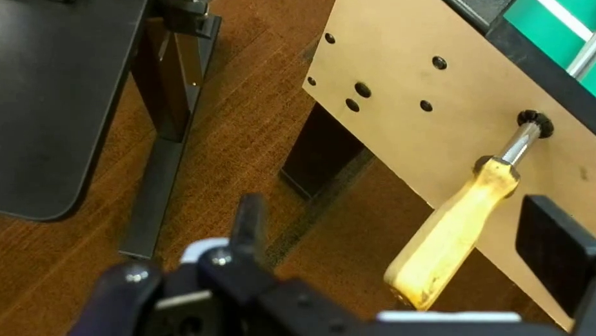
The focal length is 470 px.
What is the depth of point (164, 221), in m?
1.137
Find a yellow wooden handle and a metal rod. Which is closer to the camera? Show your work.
Yellow wooden handle: pixel (424, 265), depth ≈ 31.2 cm
Metal rod: pixel (516, 147), depth ≈ 35.8 cm
Depths: 31.2 < 35.8
Closer to the camera: yellow wooden handle
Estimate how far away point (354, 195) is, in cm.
126.1
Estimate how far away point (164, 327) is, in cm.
11.0
